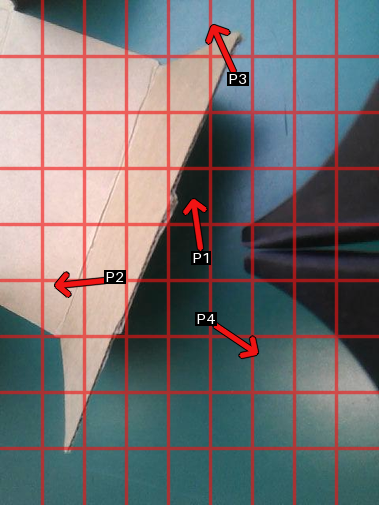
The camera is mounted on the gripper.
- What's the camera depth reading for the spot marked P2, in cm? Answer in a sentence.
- In camera coordinates, the spot marked P2 has a depth of 25.1 cm.
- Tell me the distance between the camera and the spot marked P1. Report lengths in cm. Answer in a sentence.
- From the viewpoint of this photo, the spot marked P1 is 22.1 cm away.
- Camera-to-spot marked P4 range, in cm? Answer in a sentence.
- The distance between the lens and the spot marked P4 is 21.8 cm.
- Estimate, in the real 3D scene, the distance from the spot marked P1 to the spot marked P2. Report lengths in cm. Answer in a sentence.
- Measured point to point, the spot marked P1 and the spot marked P2 are 10.3 cm apart.
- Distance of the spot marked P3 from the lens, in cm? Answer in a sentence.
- The photo places the spot marked P3 at a depth of 21.0 cm.
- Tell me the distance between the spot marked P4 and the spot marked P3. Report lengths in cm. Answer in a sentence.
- In the real scene, the spot marked P4 and the spot marked P3 are separated by 17.7 cm, point to point.
